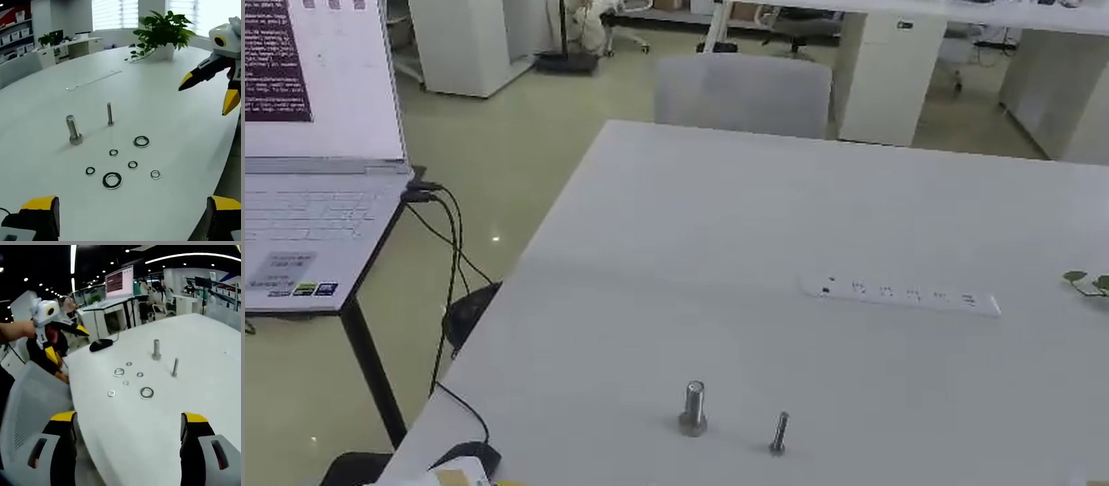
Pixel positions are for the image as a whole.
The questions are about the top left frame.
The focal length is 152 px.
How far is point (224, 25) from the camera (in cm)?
19.3
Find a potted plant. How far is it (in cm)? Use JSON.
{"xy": [163, 30], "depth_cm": 81.4}
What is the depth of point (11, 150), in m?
0.307
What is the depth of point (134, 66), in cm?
80.5
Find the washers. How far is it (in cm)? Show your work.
Location: (112, 180)
Endpoints: (102, 180), (122, 180)
Apparent span = 122 - 102 = 20 px
Real span ≈ 3.5 cm
Distance = focal length × real span / apparent span = 152 × 3.5 / 20 = 26.6 cm
